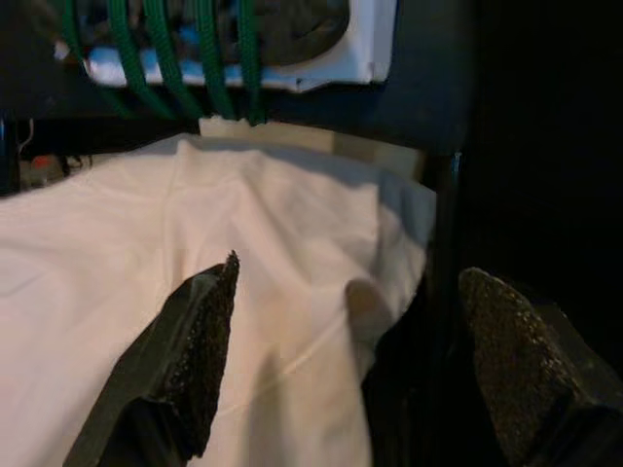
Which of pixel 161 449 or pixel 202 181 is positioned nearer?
pixel 161 449

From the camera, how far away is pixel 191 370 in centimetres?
7.6

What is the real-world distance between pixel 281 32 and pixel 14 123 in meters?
0.29

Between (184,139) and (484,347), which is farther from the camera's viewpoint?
(184,139)

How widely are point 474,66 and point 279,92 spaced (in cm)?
14.2

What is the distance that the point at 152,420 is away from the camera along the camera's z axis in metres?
0.07

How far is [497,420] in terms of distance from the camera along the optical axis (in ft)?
0.28

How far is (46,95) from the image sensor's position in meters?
0.32

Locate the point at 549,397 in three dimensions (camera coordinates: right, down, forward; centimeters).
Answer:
(4.4, 3.2, 7.3)

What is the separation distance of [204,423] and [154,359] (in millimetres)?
20

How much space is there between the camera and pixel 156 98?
30.5 cm

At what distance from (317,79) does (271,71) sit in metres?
0.03

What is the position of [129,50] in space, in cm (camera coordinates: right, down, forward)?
(-13.0, -12.7, 27.9)

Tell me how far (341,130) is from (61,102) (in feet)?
0.77

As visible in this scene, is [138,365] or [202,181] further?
[202,181]

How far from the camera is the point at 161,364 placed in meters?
0.07

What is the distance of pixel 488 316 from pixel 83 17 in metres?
0.32

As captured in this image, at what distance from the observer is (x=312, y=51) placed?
10.31 inches

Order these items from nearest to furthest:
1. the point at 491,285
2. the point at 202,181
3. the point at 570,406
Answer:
the point at 570,406
the point at 491,285
the point at 202,181

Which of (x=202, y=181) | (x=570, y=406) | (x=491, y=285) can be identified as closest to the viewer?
(x=570, y=406)

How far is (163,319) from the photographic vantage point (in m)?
0.08

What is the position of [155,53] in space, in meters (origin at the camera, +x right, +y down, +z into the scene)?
(-0.112, -0.124, 0.278)

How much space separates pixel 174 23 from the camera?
0.878 feet
